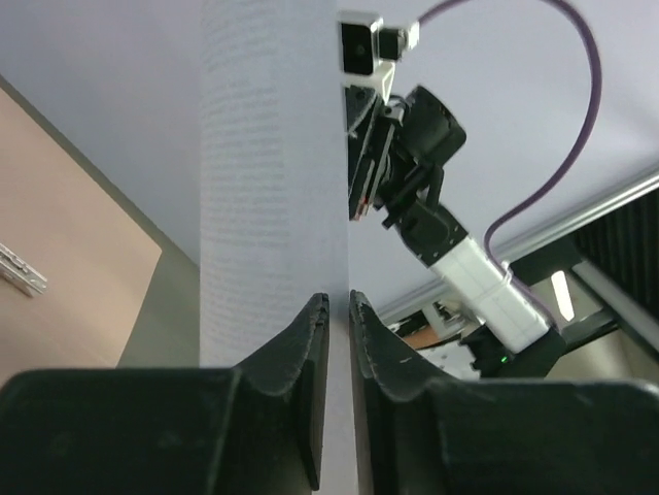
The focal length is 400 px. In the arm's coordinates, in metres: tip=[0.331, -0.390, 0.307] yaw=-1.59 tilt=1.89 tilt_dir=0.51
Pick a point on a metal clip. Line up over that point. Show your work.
Metal clip: pixel (14, 268)
Spot straight below the gripper: left of the image
Error right in the image ≈ -0.119 m, after correcting for the viewing angle (in raw pixels, the point is right of the landing spot)
Error up in the image ≈ 0.203 m
Image right, in the arm's axes = (cos(yaw), sin(yaw)) = (cos(-1.59), sin(-1.59)) = (-0.019, -1.000)
Image up, in the arm's axes = (-sin(yaw), cos(yaw)) = (1.000, -0.019)
Move = error right · image right + error up · image up = -0.119 · (-0.019, -1.000) + 0.203 · (1.000, -0.019) = (0.205, 0.115) m
New position = tip + move = (0.331, -0.390) + (0.205, 0.115) = (0.536, -0.275) m
Length of the move = √(0.205² + 0.115²) = 0.235 m
Lined up before the move (within 0.02 m)? 0.235 ≥ 0.02, so no
